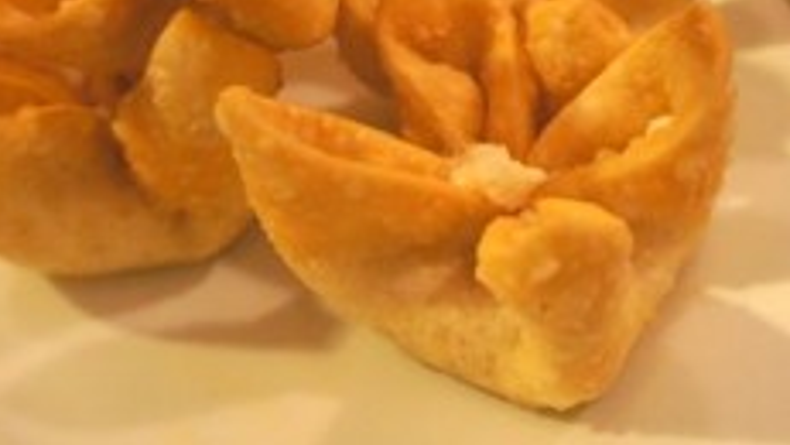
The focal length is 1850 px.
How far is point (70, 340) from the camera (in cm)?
28.7
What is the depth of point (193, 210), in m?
0.293
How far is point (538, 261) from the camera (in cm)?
24.9
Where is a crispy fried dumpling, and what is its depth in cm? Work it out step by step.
Position in the image: (507, 217)
Edges: (282, 251), (719, 176)
Apparent span = sqrt((719 - 282)^2 + (251 - 176)^2) = 443 px
Physical span: about 6.4 cm
Distance = focal length * physical span / apparent span = 1850 * 6.4 / 443 = 26.7 cm
